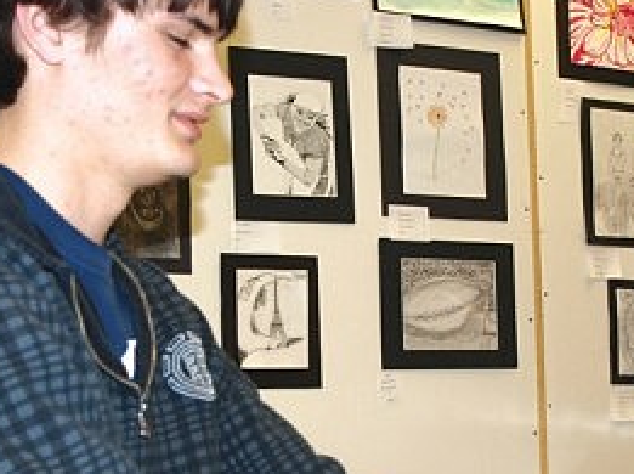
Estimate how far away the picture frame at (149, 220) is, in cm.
329.1
